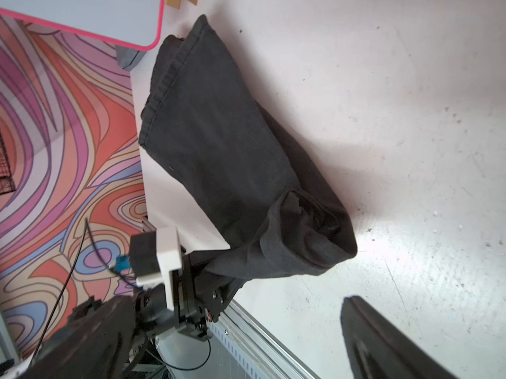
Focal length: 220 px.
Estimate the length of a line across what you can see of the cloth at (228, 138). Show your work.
Physical size ≈ 29.7 cm
Opposite edges: (188, 36), (282, 276)
Apparent size = sqrt((282 - 188)^2 + (276 - 36)^2) = 258 px
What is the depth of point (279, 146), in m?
0.246
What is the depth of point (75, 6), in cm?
27.0
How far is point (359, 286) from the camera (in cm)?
23.0
